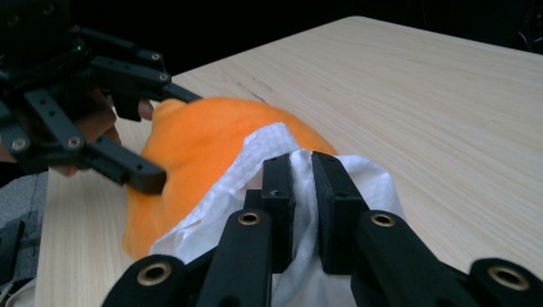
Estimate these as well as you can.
nearer the camera? the surface at 510,150 or the surface at 17,47

surface at 17,47

So how far is the surface at 510,150 from the surface at 288,132 (meters)? Number only.

0.240

Which of the surface at 170,243 and the surface at 307,134 is at the front, depth-wise?

surface at 170,243

